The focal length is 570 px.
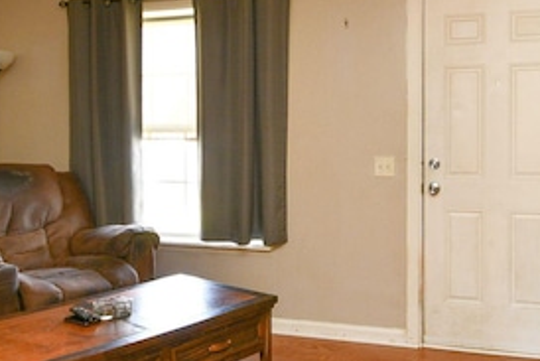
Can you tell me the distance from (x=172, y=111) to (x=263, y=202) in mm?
940

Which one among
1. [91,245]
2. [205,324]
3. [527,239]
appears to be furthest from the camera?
[91,245]

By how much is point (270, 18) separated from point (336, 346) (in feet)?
6.64

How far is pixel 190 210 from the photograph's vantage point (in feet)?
13.1

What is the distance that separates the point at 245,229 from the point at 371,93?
1154 millimetres

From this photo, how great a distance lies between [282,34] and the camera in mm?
3509

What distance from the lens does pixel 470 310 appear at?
128 inches

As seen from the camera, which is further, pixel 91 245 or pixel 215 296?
pixel 91 245

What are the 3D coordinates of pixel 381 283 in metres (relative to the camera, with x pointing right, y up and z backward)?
(0.68, -0.62, -3.43)

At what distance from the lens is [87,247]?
366cm

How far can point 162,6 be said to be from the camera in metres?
3.91

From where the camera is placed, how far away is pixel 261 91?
358 cm

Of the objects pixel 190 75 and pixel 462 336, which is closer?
pixel 462 336

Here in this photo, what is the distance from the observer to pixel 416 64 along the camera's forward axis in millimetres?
3250

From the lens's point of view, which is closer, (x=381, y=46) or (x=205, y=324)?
(x=205, y=324)

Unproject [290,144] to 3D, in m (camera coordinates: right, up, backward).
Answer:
(0.14, 0.23, -3.62)

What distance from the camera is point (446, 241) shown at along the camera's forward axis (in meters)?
3.28

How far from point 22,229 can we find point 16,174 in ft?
1.18

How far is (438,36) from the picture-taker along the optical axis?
3205 mm

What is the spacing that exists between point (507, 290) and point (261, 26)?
215 centimetres

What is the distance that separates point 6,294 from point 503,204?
8.61 feet

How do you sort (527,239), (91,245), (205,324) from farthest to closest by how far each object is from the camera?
1. (91,245)
2. (527,239)
3. (205,324)

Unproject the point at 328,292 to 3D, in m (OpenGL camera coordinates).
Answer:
(0.38, -0.69, -3.57)
